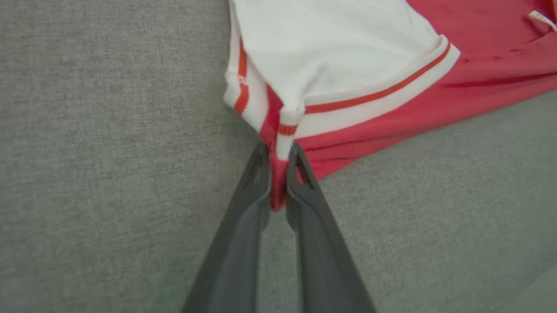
Tell me which of the surface at (336, 63) and the surface at (486, 267) sits nearer to the lens. Answer in a sentence. Of the surface at (486, 267) and the surface at (336, 63), the one nearer the lens is the surface at (336, 63).
Tell me which of the surface at (354, 178) and the surface at (422, 129) sits nearer to the lens. Answer in a sentence. Of the surface at (422, 129) and the surface at (354, 178), the one nearer the lens is the surface at (354, 178).
What depth does the camera see the surface at (391, 95) at? Answer in a sentence. By my estimate, the surface at (391, 95) is 0.160 m from the camera.
depth of the surface at (411, 158)
Answer in a sentence. From the viewpoint of this photo, the surface at (411, 158) is 0.160 m away.
What distance is the surface at (358, 27) from the camera at? Answer in a sentence. The surface at (358, 27) sits 0.161 m from the camera.
how far the surface at (391, 95) from the surface at (358, 27)
Answer in a sentence. A straight line from the surface at (391, 95) to the surface at (358, 27) would be 0.047 m long.
